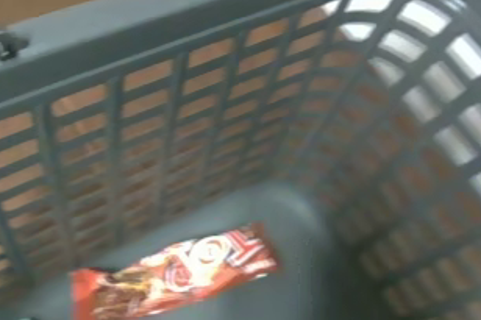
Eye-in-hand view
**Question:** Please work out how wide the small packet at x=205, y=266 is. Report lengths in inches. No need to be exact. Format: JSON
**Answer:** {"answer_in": 2}

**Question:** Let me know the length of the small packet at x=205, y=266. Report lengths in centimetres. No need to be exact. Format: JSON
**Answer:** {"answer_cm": 17}

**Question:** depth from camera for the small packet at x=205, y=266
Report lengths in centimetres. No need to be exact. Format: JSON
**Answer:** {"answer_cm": 41}

